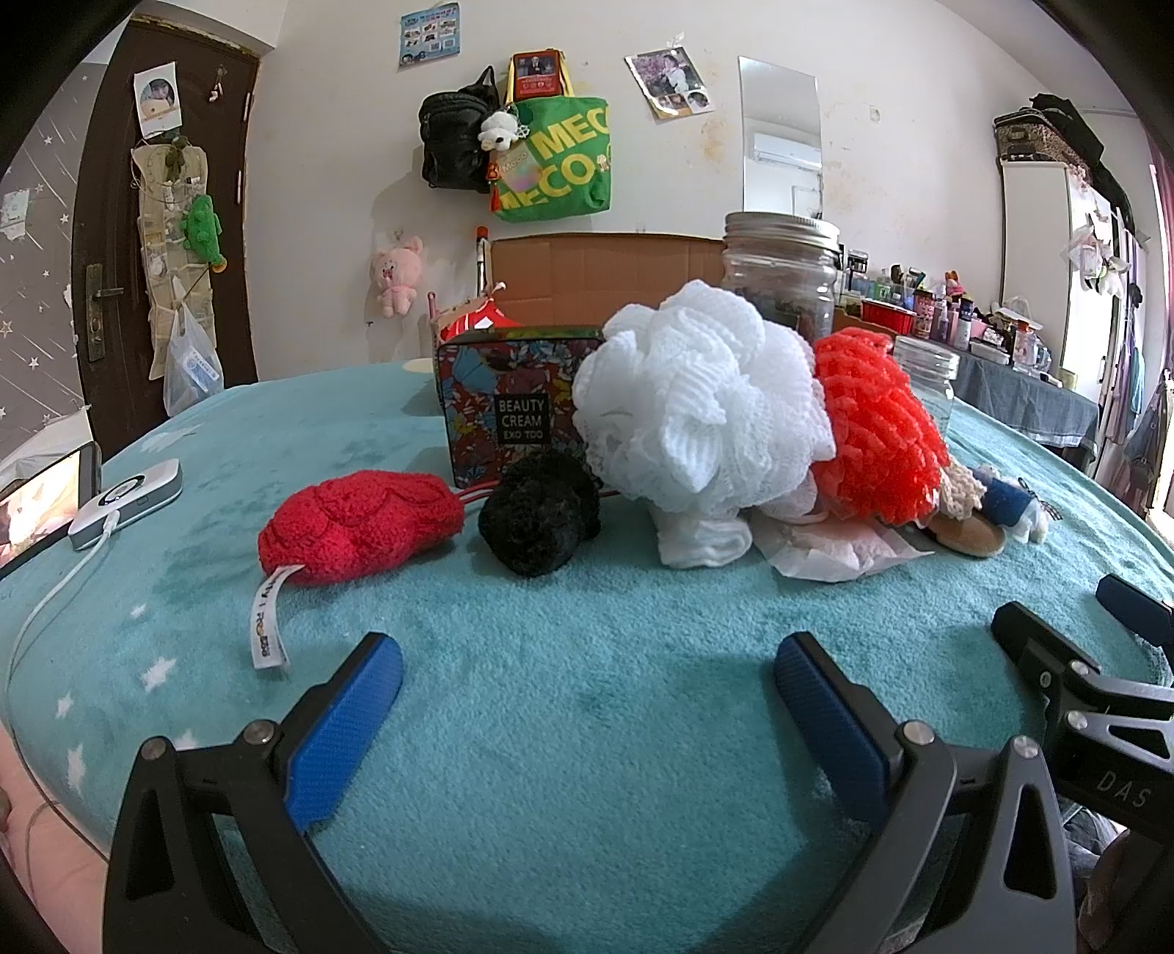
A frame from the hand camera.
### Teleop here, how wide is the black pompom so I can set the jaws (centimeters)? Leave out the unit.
4.1

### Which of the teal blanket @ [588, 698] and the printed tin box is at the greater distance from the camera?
printed tin box

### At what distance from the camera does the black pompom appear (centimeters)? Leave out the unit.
13.7

